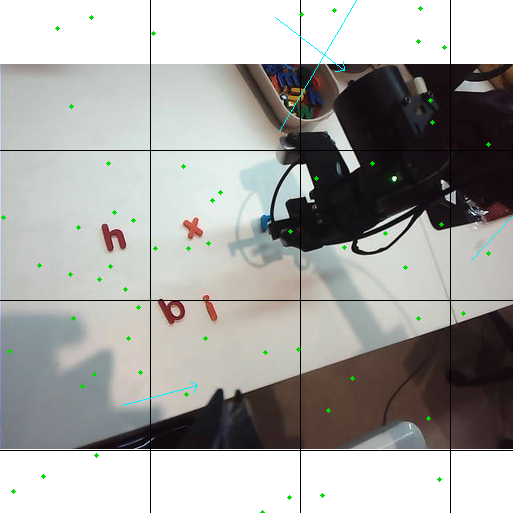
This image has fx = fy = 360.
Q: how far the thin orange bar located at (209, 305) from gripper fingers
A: 0.355 metres
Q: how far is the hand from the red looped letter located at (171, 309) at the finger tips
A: 0.346 metres
